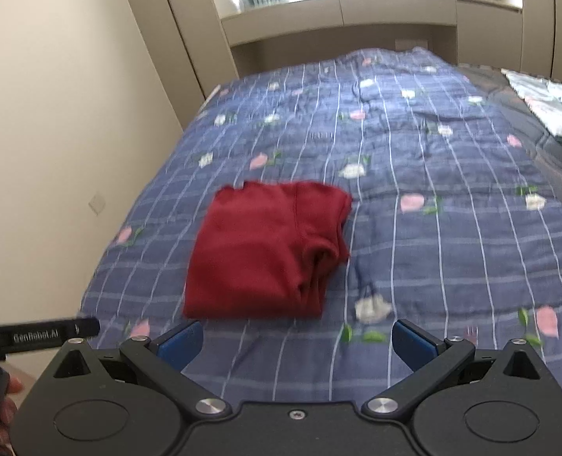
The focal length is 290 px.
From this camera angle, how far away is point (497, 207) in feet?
1.316

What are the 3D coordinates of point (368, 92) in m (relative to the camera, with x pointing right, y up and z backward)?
(0.265, 0.430, -0.822)

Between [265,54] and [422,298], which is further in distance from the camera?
[265,54]

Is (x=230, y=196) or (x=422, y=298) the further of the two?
(x=230, y=196)

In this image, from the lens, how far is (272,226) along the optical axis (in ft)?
1.455

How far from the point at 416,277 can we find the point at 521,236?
0.675ft

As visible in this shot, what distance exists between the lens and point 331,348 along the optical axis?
0.335 m

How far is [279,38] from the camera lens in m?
1.673

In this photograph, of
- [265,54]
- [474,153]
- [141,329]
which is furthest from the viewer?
[265,54]

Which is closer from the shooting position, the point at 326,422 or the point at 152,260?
the point at 326,422

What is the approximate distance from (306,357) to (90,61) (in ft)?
5.683

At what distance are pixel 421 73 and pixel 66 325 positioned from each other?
44.43 inches

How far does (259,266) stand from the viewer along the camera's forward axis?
1.273 feet

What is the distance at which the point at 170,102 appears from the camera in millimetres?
1896

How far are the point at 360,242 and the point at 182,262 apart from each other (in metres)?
0.309

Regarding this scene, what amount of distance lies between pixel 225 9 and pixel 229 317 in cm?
190.9

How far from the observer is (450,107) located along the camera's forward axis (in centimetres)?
65.3

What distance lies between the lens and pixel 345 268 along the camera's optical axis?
416 millimetres

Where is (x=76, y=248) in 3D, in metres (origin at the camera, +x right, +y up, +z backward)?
(-0.981, -0.075, -1.152)

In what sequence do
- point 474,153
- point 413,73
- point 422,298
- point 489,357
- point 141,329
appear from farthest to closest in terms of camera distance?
point 413,73, point 474,153, point 141,329, point 422,298, point 489,357

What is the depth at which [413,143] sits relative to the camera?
56.6 centimetres

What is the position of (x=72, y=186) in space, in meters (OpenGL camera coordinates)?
(-1.006, 0.219, -1.144)

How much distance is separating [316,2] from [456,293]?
168.4cm
